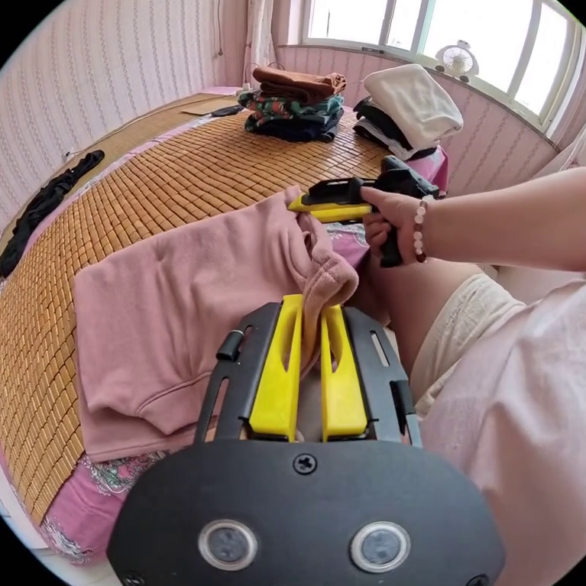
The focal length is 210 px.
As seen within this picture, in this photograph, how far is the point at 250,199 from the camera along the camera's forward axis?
1.405 ft

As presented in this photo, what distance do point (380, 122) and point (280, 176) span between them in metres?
0.40

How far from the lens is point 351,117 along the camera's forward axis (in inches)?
29.37

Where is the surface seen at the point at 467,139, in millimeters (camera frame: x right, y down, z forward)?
(1062, -983, 847)

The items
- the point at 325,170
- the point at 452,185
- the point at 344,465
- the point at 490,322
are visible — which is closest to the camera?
the point at 344,465

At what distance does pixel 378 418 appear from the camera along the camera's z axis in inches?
2.31

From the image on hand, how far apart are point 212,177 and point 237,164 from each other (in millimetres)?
77

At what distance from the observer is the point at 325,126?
1.897ft

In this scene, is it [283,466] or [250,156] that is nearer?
[283,466]

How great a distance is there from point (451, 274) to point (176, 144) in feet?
3.02

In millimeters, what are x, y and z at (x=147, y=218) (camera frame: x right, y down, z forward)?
(-340, -170, 419)

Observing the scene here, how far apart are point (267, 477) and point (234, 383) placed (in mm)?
37

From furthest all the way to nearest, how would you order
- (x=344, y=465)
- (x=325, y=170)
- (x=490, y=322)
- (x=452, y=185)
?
(x=452, y=185) > (x=325, y=170) > (x=490, y=322) > (x=344, y=465)

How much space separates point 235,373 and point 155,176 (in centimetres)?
69.1

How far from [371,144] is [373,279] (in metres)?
0.53

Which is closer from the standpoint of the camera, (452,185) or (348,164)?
(348,164)

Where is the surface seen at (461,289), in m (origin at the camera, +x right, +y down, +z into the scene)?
(0.217, -0.005, 0.223)

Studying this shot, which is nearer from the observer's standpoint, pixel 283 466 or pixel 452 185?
pixel 283 466

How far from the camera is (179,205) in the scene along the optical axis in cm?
43.5

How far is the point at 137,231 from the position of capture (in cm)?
39.8

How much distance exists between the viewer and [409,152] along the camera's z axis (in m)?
0.53

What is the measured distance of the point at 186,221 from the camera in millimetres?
407

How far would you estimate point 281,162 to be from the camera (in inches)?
20.10
